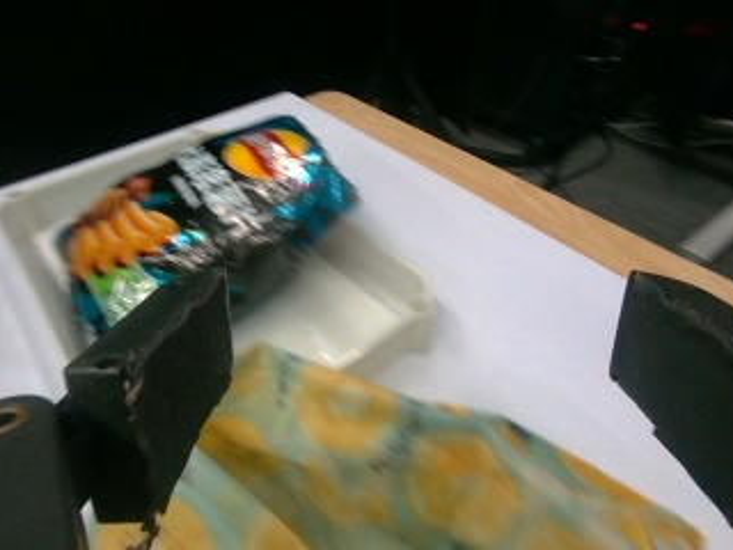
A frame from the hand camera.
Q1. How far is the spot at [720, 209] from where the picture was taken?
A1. About 1427mm

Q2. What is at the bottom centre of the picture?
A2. It is a pale green, fabric-like item with a yellow-orange fruit-slice pattern.

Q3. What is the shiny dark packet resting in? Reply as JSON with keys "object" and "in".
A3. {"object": "shiny dark packet", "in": "white tray"}

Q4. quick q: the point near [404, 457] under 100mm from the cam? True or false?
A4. False

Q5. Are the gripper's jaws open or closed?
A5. The gripper's jaws are open.

